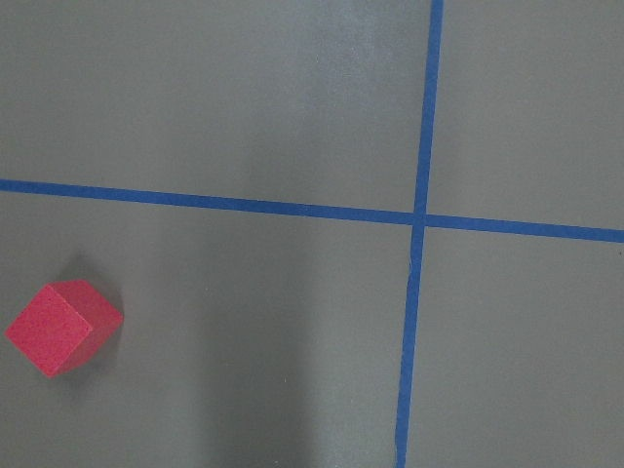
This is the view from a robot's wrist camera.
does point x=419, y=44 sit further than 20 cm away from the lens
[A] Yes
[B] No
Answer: [A] Yes
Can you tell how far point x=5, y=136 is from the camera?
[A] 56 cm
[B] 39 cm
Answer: [B] 39 cm
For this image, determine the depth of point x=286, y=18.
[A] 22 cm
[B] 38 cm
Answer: [B] 38 cm
